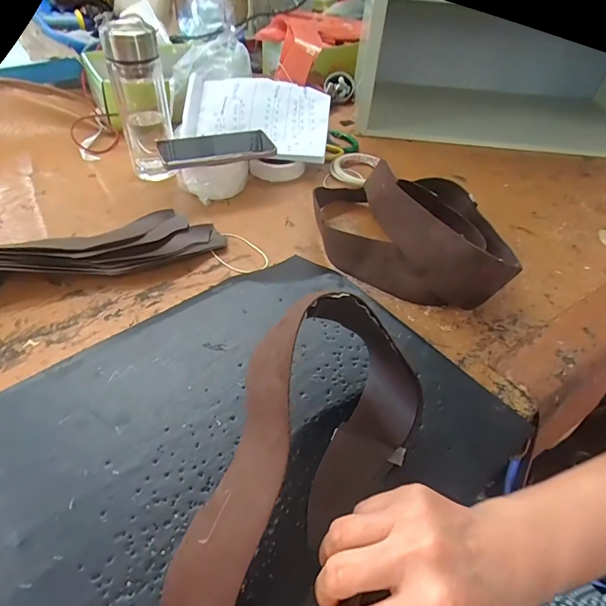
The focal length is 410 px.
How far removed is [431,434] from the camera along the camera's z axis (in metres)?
0.343

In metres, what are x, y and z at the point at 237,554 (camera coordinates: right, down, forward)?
(-0.036, 0.139, 0.225)

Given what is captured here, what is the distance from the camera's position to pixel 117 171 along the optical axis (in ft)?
2.091

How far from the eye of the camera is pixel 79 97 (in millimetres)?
793

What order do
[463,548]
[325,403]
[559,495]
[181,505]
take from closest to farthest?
[463,548] → [559,495] → [181,505] → [325,403]

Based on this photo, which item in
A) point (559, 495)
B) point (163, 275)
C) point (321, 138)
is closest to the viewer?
point (559, 495)

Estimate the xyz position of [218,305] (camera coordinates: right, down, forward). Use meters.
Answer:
(-0.088, 0.003, 0.423)

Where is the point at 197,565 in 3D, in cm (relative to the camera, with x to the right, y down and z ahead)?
(-5.8, 14.5, 22.4)

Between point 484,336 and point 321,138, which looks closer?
point 484,336

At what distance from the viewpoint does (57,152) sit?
692 mm

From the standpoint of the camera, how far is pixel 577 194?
65.7 centimetres

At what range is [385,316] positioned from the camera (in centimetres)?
42.8

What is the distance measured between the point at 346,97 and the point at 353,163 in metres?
0.263

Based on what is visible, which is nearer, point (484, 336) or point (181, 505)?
point (181, 505)

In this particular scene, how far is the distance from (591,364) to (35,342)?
568mm

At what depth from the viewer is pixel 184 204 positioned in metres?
0.576

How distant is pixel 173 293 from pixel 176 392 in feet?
0.481

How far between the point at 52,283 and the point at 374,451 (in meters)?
0.397

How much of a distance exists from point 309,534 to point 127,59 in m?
0.574

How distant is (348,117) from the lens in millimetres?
815

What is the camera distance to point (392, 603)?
20.6cm

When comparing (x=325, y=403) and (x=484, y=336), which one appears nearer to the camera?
(x=325, y=403)

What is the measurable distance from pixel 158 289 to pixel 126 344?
0.322 feet
